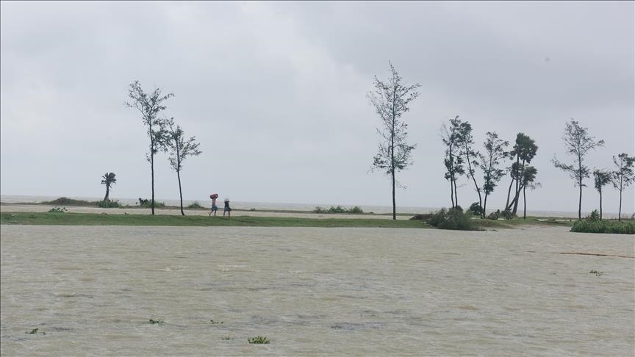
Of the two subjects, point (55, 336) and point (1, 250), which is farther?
point (1, 250)

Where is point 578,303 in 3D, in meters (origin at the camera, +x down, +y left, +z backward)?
(3.03, -6.33, -15.12)

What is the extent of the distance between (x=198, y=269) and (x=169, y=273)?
3.97ft

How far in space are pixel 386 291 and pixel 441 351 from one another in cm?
630

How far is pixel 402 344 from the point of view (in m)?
10.2

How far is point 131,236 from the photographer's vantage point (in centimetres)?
3180

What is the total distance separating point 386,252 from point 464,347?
57.3 feet

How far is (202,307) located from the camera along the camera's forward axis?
13.1 m

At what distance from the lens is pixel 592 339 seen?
11125 mm

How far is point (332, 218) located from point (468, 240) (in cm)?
2169

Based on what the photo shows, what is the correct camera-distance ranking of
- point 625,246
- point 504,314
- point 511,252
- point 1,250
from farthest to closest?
point 625,246 > point 511,252 > point 1,250 > point 504,314

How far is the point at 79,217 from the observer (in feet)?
139

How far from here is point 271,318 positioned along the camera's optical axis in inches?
480

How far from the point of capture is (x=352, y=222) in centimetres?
5159

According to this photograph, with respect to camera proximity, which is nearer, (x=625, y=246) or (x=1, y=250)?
(x=1, y=250)

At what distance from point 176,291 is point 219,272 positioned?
370 centimetres

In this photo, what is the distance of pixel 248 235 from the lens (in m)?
35.0

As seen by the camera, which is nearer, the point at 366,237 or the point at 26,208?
the point at 366,237

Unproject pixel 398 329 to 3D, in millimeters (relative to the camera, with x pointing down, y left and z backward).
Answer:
(2790, -1500, -11492)

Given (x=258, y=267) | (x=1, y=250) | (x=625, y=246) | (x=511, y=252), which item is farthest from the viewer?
(x=625, y=246)

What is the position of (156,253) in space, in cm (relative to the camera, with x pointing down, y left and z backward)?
(283, 608, -2356)

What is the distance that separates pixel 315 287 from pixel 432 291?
307cm

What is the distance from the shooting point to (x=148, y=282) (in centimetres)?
1619
